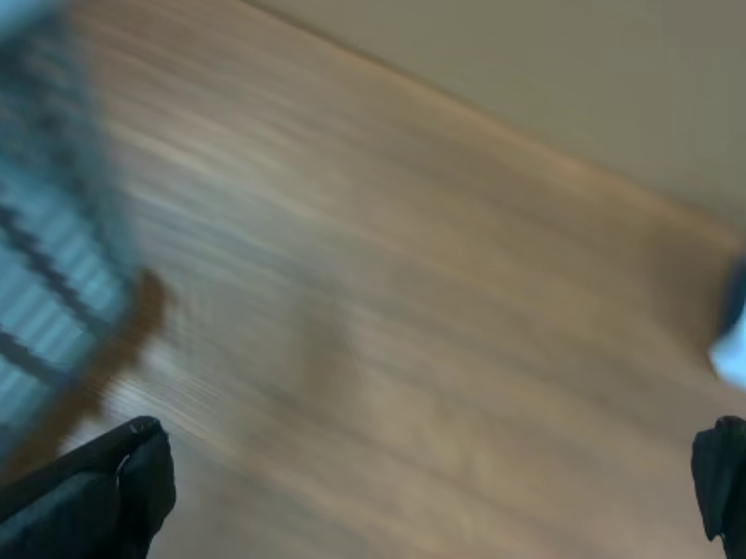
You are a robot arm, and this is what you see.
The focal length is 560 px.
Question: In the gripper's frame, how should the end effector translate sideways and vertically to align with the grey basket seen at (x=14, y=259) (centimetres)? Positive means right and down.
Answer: (-19.3, 4.2)

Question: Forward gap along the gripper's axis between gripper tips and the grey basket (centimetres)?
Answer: 15.2

